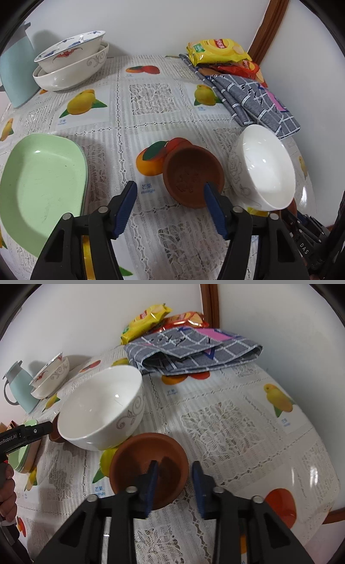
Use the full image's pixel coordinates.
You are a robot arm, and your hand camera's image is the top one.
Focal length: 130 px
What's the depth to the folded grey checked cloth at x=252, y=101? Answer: The folded grey checked cloth at x=252, y=101 sits about 204 mm away.
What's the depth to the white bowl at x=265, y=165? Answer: The white bowl at x=265, y=165 sits about 174 mm away.
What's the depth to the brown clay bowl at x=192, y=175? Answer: The brown clay bowl at x=192, y=175 sits about 148 mm away.
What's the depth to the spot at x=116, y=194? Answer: The spot at x=116, y=194 sits about 137 mm away.
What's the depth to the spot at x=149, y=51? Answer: The spot at x=149, y=51 sits about 339 mm away.
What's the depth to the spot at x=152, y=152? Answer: The spot at x=152, y=152 sits about 172 mm away.
